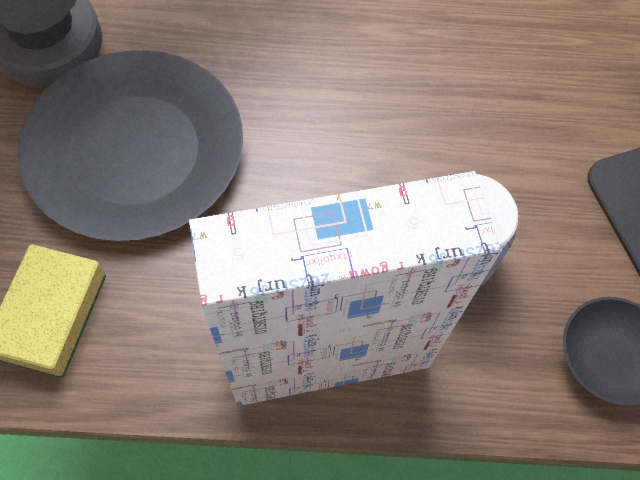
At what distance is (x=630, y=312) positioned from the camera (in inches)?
28.69

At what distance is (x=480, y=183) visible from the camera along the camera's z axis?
0.692 metres

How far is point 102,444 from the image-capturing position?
51.81 inches

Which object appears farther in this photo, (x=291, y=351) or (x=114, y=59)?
(x=114, y=59)

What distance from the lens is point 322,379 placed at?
0.670m

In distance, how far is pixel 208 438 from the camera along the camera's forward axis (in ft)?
2.244

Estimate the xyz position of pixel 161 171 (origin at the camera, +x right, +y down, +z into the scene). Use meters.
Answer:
(-0.171, -0.074, 0.795)

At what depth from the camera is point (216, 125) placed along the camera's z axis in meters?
0.812

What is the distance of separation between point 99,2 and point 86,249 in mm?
328

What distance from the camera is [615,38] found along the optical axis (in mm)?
893

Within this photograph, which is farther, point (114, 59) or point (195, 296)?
point (114, 59)

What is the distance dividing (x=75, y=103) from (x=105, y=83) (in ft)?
0.133

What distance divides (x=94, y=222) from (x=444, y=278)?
1.361ft

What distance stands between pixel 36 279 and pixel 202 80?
28.5cm

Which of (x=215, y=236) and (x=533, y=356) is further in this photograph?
(x=533, y=356)

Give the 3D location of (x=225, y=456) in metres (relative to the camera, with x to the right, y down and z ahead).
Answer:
(-0.168, 0.385, 1.313)

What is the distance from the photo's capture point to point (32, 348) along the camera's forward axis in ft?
2.226
